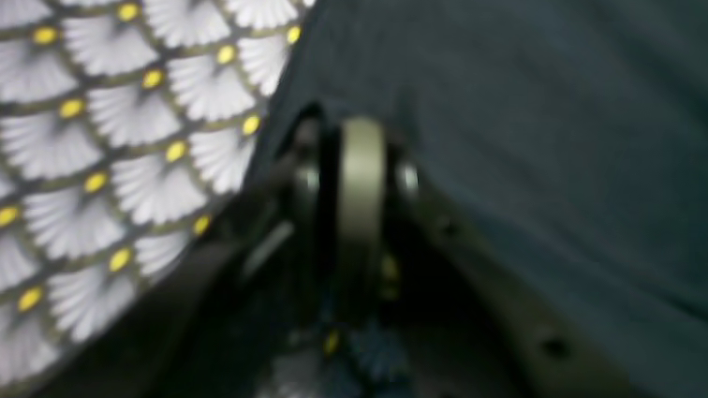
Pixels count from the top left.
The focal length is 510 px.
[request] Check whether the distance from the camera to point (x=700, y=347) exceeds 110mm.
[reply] yep
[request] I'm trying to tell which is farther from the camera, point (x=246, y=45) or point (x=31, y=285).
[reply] point (x=246, y=45)
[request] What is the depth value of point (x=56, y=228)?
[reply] 166mm
